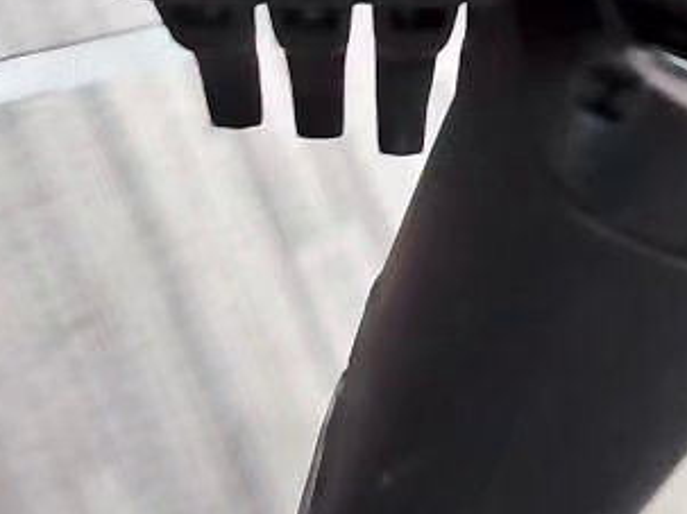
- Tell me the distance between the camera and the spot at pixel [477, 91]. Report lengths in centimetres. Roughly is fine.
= 8
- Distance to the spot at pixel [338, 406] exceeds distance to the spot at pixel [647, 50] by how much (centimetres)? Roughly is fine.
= 8
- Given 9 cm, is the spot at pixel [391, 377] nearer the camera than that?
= No
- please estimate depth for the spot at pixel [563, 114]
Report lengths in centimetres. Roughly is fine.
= 7
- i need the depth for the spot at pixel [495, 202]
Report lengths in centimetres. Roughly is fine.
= 10
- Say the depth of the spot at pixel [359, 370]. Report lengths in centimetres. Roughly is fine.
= 14
